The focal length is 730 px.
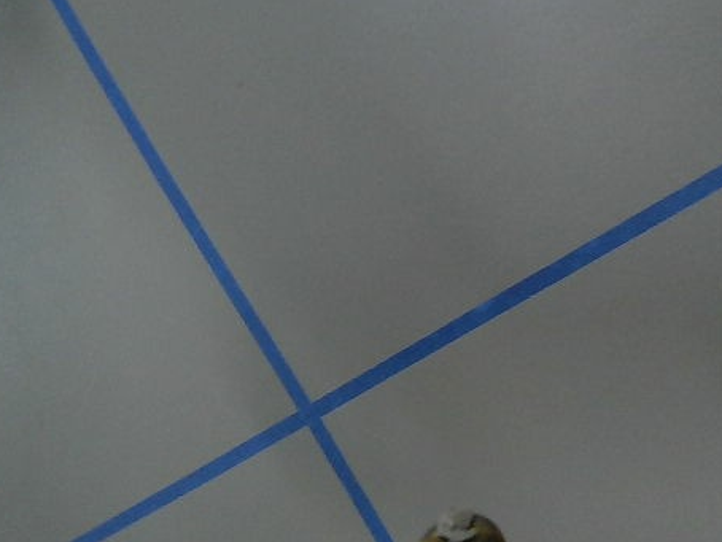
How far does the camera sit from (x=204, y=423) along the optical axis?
464 millimetres

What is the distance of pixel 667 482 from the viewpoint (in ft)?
1.242

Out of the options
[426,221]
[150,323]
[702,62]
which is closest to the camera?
[702,62]

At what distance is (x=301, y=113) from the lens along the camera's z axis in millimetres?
421

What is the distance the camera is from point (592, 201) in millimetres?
376

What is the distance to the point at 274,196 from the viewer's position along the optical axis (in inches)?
17.02

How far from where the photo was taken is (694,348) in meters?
0.367

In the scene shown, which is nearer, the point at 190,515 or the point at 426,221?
the point at 426,221

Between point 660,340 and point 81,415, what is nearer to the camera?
point 660,340

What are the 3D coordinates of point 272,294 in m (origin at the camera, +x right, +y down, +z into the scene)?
(-0.052, 0.014, 0.439)

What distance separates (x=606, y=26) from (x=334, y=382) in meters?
0.244

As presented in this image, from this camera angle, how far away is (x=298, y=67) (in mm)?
419

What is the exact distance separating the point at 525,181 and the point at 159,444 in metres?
0.283

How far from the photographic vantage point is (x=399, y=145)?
0.405m

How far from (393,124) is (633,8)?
0.446 ft

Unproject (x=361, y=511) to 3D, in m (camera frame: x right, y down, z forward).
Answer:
(0.001, 0.142, 0.436)

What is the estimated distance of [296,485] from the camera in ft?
1.470

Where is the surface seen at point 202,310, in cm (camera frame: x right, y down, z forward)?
(-9.7, 2.4, 45.6)

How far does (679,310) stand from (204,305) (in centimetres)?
27.3

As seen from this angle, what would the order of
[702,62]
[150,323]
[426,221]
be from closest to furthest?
[702,62]
[426,221]
[150,323]

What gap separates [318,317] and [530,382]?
12.6 centimetres

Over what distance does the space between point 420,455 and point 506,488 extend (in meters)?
0.051

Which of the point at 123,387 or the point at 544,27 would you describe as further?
the point at 123,387
